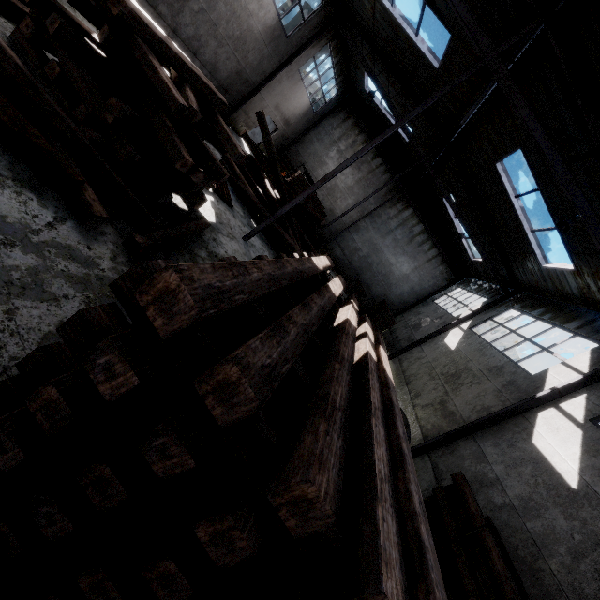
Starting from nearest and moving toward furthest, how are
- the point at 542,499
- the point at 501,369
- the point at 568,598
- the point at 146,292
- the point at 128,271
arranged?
the point at 146,292, the point at 128,271, the point at 568,598, the point at 542,499, the point at 501,369

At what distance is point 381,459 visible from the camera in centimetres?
215

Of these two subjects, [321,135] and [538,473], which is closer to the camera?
[538,473]

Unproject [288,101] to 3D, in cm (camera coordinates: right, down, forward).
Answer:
(-72, -1217, 1841)

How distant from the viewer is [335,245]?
2408 centimetres

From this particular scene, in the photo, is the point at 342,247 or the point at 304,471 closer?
the point at 304,471

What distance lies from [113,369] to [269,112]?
20.6 metres

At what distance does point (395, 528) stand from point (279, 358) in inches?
46.9

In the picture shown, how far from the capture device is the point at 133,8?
409 centimetres

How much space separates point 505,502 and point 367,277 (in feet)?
61.8

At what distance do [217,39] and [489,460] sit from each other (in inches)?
664

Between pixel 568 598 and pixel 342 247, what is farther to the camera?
pixel 342 247

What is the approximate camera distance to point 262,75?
15.1 meters

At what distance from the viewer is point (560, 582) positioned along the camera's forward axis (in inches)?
180

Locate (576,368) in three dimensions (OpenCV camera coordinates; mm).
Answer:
(7542, 1882, 8195)

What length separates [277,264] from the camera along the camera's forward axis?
2.59 meters

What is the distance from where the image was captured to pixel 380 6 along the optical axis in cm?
1180

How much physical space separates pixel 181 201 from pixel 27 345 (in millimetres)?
4786

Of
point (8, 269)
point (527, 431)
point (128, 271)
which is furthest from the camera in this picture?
point (527, 431)

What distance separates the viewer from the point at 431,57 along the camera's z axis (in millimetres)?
11336

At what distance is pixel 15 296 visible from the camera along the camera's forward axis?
2635mm

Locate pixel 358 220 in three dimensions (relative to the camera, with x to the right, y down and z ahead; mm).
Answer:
(4523, -6115, 23156)

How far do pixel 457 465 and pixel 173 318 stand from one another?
8.80 meters
